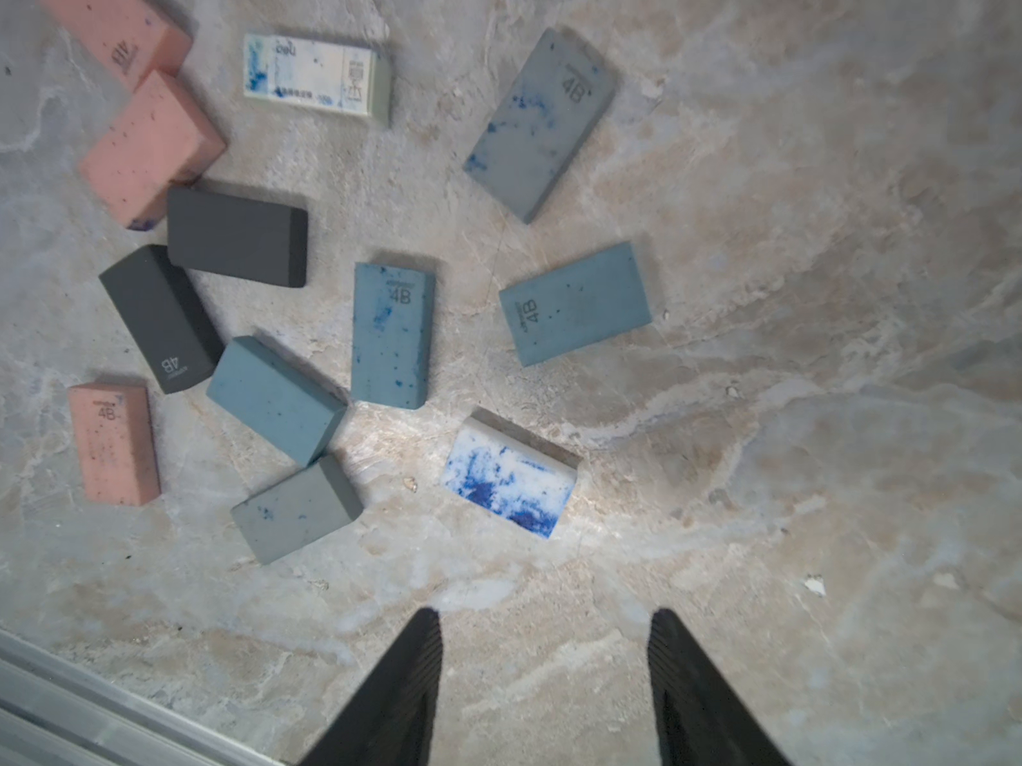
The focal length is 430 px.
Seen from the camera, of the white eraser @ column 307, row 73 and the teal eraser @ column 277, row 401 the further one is the teal eraser.
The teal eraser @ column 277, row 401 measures 0.026 m across.
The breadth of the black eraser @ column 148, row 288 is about 0.027 m.
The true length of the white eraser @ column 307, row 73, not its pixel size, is 0.045 m.
